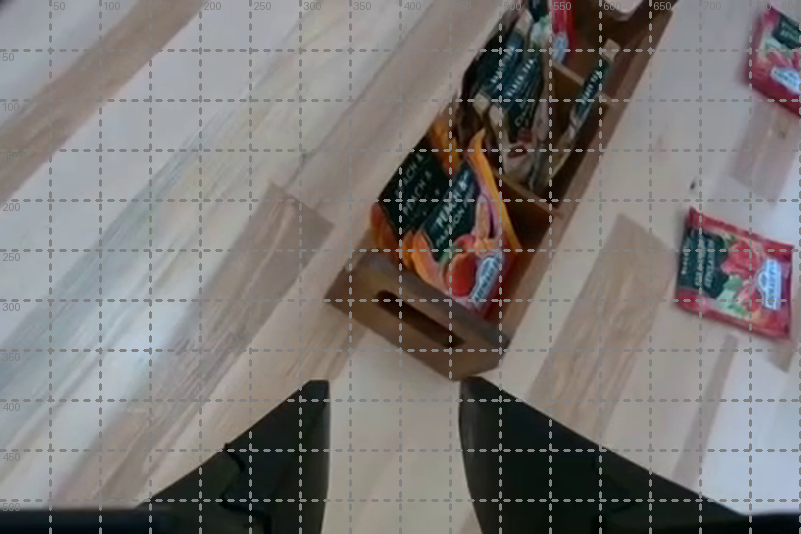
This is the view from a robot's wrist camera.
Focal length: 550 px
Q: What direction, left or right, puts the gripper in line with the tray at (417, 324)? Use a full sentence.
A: Relative to the end effector, the tray at (417, 324) falls on the right.
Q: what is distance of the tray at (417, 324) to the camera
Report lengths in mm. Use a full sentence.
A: The image puts the tray at (417, 324) at a depth of 244 mm.
